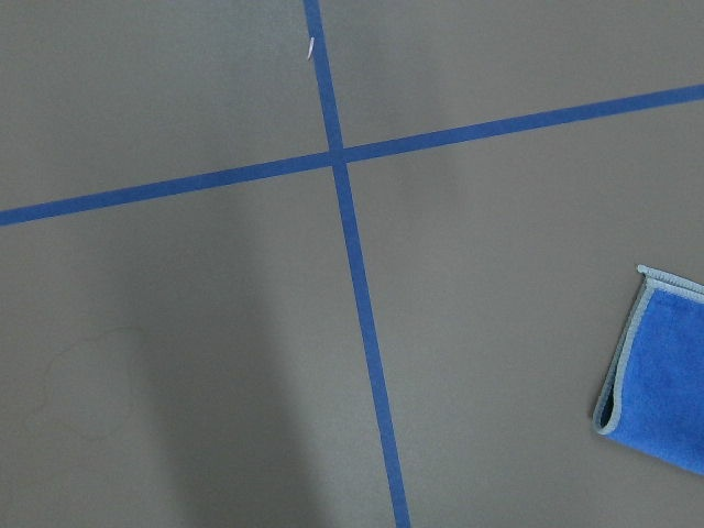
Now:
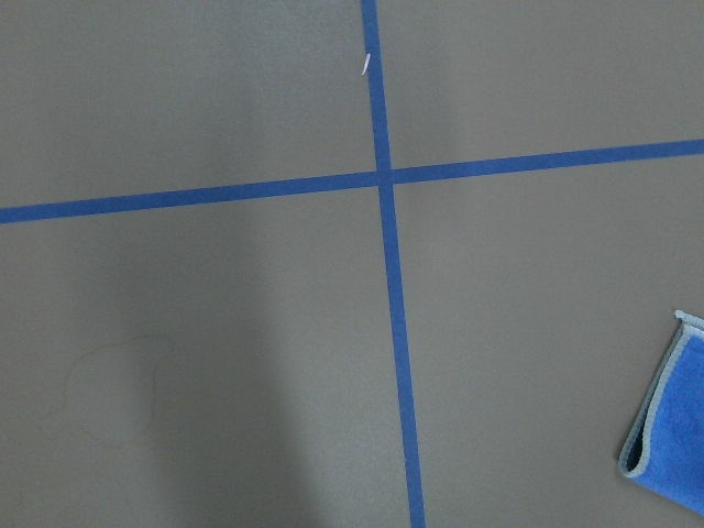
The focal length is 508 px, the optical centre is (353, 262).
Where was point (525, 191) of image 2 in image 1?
[477, 160]
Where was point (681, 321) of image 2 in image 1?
[644, 276]
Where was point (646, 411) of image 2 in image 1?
[615, 368]
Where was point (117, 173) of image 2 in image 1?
[79, 173]
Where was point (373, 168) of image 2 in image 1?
[326, 149]
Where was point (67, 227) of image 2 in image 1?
[36, 229]
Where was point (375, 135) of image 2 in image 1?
[325, 117]
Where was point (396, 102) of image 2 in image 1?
[343, 83]
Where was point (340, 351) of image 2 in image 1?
[308, 330]
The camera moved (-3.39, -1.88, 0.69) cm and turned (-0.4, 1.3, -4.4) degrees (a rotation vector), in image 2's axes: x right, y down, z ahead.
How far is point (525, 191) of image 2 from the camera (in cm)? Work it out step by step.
Match in image 1: (477, 160)
Lens distortion: small
With the camera's turn undone = (477, 160) rotated by (0.4, -1.3, 4.4) degrees = (473, 166)
Parallax in x = 473 − 525 = -52 px
Pixels from centre = 473 − 353 = 120 px
Depth = (focal length × move right − pixels from centre × move ahead) ÷ parallax = (508 × (-3.39) − 120 × 0.69) ÷ (-52) = (-1722.12 − 82.8) ÷ (-52) = -1804.92 ÷ (-52) = 34.7 cm
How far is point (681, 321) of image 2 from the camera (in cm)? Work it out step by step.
Match in image 1: (644, 276)
Lens distortion: small
With the camera's turn undone = (644, 276) rotated by (0.4, -1.3, 4.4) degrees = (627, 294)
Parallax in x = 627 − 681 = -54 px
Pixels from centre = 627 − 353 = 274 px
Depth = (focal length × move right − pixels from centre × move ahead) ÷ parallax = (508 × (-3.39) − 274 × 0.69) ÷ (-54) = (-1722.12 − 189.06) ÷ (-54) = -1911.18 ÷ (-54) = 35.4 cm
